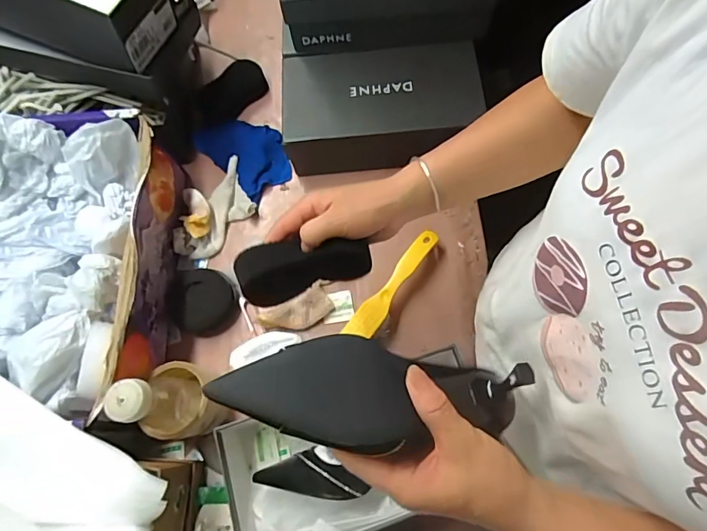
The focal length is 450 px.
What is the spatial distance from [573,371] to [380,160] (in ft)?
1.57

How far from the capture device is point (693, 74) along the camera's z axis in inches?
8.22

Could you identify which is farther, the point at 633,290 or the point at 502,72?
the point at 502,72

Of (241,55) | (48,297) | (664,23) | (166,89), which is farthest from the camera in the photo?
(241,55)

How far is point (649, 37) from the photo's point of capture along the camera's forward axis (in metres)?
0.24

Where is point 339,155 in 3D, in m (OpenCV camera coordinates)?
(-0.020, -0.166, 0.681)

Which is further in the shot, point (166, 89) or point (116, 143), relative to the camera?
point (166, 89)

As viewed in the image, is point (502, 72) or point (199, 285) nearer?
point (199, 285)

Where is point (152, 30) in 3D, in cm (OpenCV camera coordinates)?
(-25.3, -29.8, 58.6)

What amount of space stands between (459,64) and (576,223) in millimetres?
474

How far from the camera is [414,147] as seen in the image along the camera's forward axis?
67.0 cm

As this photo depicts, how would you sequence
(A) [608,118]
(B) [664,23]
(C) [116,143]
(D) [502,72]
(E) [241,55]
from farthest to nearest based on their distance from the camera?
(D) [502,72] > (E) [241,55] > (C) [116,143] > (A) [608,118] > (B) [664,23]

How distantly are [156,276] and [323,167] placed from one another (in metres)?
0.29

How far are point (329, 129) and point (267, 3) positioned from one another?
1.353 feet

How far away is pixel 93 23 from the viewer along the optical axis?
1.765 feet

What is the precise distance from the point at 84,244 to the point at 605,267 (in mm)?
609

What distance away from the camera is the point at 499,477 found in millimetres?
274

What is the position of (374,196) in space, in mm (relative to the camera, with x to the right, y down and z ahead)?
(20, -62, 401)

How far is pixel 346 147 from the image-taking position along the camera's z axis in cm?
66.4

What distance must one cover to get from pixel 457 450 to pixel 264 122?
0.66 meters

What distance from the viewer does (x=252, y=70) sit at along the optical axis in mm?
783

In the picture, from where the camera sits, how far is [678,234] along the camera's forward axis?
21.2cm

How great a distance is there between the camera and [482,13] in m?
0.63
